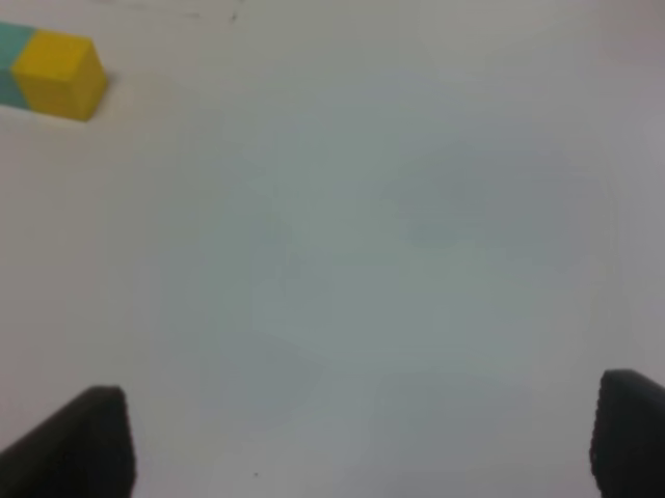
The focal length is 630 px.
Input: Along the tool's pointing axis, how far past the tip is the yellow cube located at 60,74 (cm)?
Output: Roughly 32.9 centimeters.
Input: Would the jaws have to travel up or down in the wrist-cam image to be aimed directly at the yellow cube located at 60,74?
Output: Up.
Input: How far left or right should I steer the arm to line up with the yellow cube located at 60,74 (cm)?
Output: 16.9 centimeters to the left.
